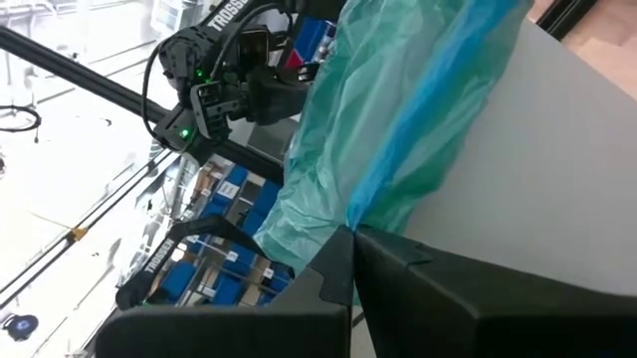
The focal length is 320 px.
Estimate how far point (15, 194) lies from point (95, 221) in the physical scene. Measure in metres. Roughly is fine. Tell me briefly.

roughly 0.7m

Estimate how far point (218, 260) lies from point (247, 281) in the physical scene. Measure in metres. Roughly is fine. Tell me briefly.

roughly 0.4m

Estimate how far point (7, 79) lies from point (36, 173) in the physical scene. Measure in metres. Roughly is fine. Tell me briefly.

roughly 1.0m

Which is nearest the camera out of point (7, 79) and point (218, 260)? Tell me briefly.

Point (7, 79) is closer to the camera.

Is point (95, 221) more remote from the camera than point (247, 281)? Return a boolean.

False

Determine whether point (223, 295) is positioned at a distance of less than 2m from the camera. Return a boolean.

False

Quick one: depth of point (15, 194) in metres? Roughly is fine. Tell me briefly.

3.0m from the camera.

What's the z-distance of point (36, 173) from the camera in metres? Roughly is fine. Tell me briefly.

The camera is 3.2m from point (36, 173).

